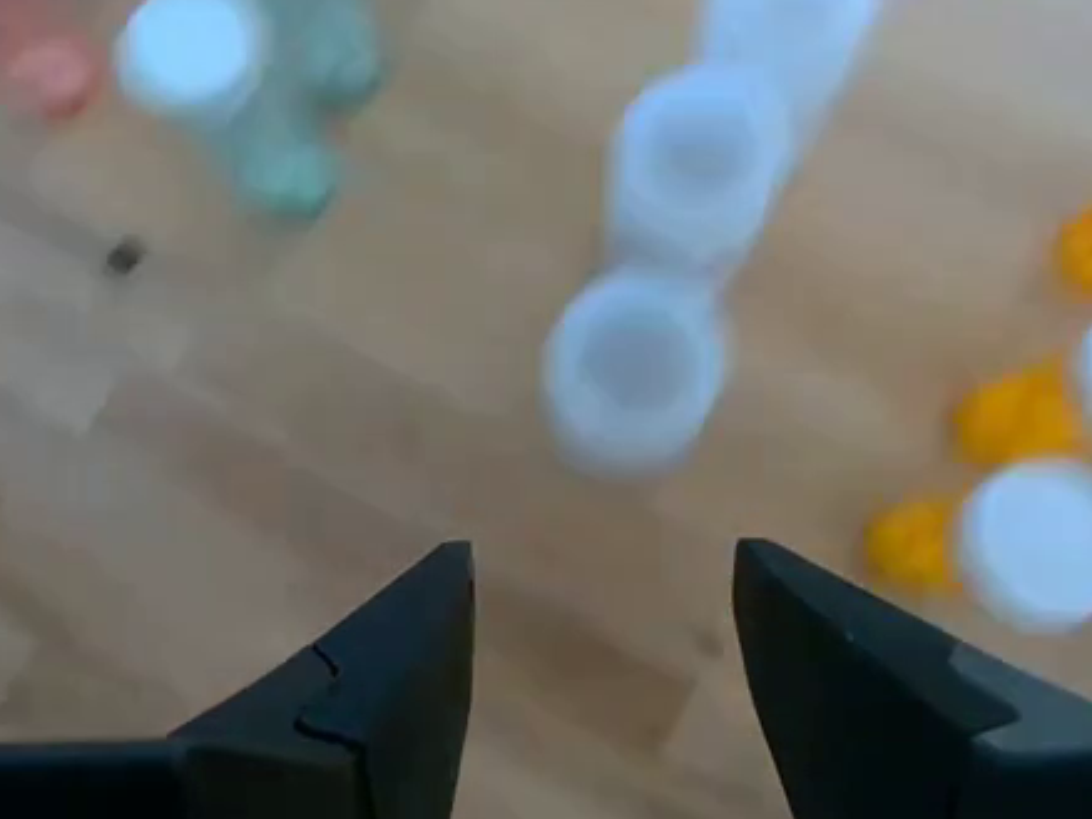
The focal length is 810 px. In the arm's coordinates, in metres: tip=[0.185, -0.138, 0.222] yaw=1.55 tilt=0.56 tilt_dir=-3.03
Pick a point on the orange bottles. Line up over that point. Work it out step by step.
Orange bottles: pixel (1036, 538)
Where the gripper would land: (612, 586)
Error right in the image ≈ 0.067 m
Error up in the image ≈ 0.006 m
Image right, in the arm's axes = (cos(yaw), sin(yaw)) = (cos(1.55), sin(1.55)) = (0.021, 1.000)
Image up, in the arm's axes = (-sin(yaw), cos(yaw)) = (-1.000, 0.021)
Move = error right × image right + error up × image up = 0.067 × (0.021, 1.000) + 0.006 × (-1.000, 0.021) = (-0.005, 0.067) m
Goal = tip + move = (0.185, -0.138) + (-0.005, 0.067) = (0.180, -0.071) m
Distance to move = √((-0.005)² + 0.067²) = 0.067 m
Lined up before the move (within 0.02 m)? 0.067 ≥ 0.02, so no
